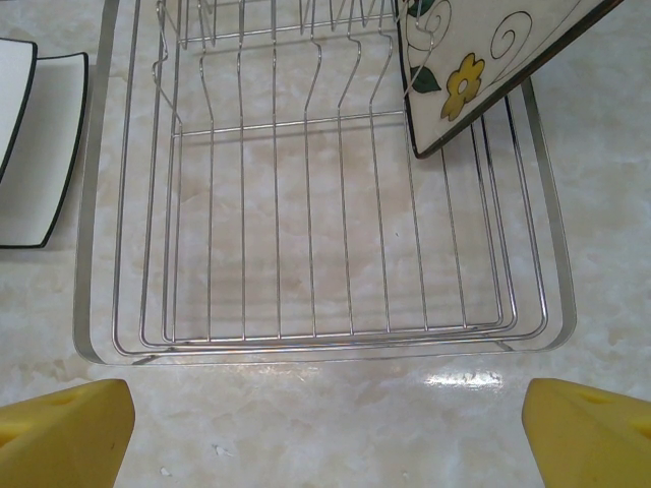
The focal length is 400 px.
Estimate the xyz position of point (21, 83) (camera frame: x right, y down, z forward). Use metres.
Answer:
(-0.299, -0.162, 0.390)

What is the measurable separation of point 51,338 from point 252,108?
0.298m

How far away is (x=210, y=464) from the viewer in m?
0.335

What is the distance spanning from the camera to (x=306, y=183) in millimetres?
385

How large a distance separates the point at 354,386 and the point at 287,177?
202 mm

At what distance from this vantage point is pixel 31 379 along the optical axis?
0.370 m

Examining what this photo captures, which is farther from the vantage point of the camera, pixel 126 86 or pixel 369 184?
pixel 126 86

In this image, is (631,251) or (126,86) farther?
(126,86)

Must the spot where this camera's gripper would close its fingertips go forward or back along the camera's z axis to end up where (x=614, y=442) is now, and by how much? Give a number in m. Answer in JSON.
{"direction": "back", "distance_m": 0.026}

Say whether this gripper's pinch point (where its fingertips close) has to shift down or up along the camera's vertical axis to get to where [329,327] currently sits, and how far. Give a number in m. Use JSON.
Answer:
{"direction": "down", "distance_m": 0.034}

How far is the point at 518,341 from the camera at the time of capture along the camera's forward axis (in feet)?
1.085

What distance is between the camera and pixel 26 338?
1.248 feet

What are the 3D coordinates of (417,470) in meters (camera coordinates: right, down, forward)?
(0.073, 0.177, 0.316)

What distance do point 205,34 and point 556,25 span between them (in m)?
0.361

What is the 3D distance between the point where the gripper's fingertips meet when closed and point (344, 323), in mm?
259

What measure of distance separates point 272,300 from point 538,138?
0.944 feet

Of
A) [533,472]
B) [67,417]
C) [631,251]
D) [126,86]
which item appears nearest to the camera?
[67,417]

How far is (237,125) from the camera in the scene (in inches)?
16.07

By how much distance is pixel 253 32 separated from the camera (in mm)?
432

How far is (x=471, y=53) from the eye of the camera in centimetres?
29.0

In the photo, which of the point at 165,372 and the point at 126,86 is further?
the point at 126,86

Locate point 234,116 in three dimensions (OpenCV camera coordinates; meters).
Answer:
(-0.094, -0.136, 0.411)

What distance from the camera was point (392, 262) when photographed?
0.358 meters

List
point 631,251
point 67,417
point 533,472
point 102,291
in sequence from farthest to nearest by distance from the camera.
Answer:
point 102,291 → point 631,251 → point 533,472 → point 67,417

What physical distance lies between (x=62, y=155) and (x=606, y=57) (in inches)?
21.89

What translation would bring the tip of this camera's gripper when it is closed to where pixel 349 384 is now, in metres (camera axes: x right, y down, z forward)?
(0.019, 0.080, 0.244)

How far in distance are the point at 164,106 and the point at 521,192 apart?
0.369 m
